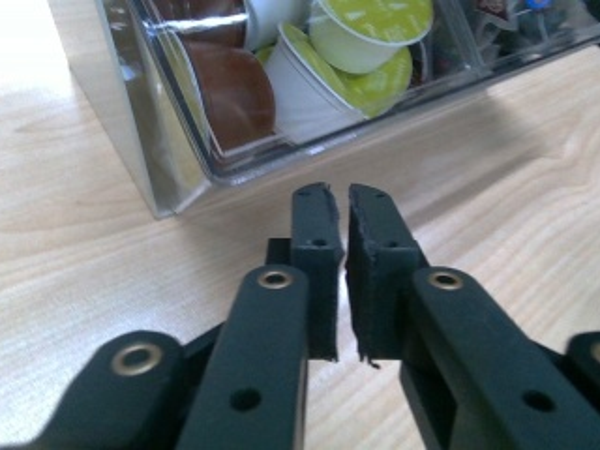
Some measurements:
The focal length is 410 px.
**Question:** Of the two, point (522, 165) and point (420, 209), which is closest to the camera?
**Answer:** Point (420, 209).

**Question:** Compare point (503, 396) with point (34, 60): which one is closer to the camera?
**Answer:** Point (503, 396).

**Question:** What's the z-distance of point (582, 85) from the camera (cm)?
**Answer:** 34.3 centimeters.

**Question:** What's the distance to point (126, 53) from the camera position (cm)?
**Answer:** 13.5 centimeters.

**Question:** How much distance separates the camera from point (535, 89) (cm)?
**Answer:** 32.4 centimeters.

